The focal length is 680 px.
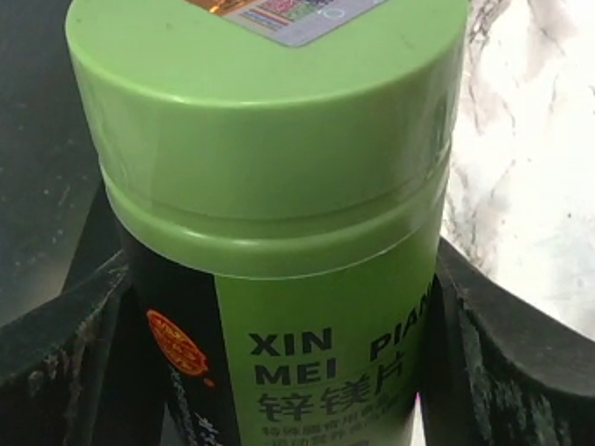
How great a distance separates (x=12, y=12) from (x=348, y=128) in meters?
0.569

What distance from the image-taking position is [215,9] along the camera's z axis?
0.256 ft

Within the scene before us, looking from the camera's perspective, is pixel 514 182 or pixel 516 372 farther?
pixel 514 182

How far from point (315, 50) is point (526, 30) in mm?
345

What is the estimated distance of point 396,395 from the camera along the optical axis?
0.365 ft

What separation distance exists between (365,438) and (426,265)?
3.4 cm

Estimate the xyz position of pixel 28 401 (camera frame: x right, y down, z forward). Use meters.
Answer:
(-0.028, 0.019, 0.074)

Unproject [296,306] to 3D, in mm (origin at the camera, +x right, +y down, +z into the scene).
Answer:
(0, 10, 85)

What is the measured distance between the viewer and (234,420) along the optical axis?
106 millimetres

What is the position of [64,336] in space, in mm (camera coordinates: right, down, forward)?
(-30, 14, 90)

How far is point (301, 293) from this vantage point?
0.083 m

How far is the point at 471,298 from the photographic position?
10.2 centimetres

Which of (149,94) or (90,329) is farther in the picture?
(90,329)

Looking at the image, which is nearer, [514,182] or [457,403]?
[457,403]

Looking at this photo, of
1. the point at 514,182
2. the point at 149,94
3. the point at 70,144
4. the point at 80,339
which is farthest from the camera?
the point at 70,144

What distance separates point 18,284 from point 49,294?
0.029 metres

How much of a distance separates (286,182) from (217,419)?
0.052 m

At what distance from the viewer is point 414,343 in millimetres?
107

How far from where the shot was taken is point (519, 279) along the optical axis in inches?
13.33

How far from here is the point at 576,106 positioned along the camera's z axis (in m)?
0.352

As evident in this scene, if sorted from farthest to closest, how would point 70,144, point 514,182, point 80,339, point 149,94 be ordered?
point 70,144
point 514,182
point 80,339
point 149,94

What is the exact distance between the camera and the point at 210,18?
3.02 inches
